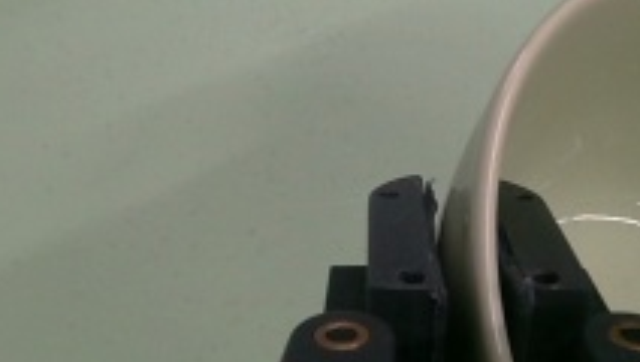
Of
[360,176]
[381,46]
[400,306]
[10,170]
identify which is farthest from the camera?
[381,46]

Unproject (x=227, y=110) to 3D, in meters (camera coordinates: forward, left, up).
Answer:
(0.160, 0.022, 0.017)

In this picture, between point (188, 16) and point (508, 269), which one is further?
point (188, 16)

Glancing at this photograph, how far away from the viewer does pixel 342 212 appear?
6.11 inches

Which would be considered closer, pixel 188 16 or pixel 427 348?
pixel 427 348

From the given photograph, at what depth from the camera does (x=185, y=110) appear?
0.157 meters

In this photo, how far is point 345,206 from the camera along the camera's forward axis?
0.512 feet

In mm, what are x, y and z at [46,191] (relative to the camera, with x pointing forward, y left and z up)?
(137, 55, -2)

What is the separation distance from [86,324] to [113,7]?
8.0 cm

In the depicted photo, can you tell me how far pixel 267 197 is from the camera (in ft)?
0.496

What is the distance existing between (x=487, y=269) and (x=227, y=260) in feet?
0.256

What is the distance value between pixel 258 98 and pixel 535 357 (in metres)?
0.111

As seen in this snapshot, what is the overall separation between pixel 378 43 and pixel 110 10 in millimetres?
71

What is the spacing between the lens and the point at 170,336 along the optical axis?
12.9cm

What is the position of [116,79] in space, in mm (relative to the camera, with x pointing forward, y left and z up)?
(155, 46, 23)

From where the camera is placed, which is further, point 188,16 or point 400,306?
point 188,16

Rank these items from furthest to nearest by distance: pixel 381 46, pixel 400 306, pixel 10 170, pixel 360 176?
pixel 381 46, pixel 360 176, pixel 10 170, pixel 400 306

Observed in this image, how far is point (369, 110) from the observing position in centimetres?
17.4

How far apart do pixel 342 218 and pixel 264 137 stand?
2.7 centimetres

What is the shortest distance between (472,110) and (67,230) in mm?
111

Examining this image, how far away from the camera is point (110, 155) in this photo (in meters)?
0.145

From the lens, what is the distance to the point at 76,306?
127mm

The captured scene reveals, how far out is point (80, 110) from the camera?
0.149 meters
